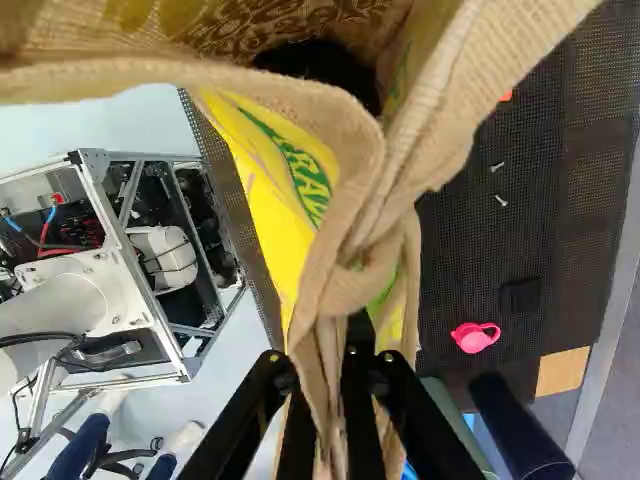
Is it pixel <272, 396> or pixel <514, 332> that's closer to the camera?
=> Pixel <272, 396>.
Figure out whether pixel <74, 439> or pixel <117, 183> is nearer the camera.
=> Pixel <117, 183>.
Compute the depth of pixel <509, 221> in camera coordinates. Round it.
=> About 0.38 meters.
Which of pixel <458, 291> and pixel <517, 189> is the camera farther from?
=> Pixel <458, 291>.
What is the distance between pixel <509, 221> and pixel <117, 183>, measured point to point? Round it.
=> About 0.78 meters.
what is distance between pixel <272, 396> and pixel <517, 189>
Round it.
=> About 0.43 meters.
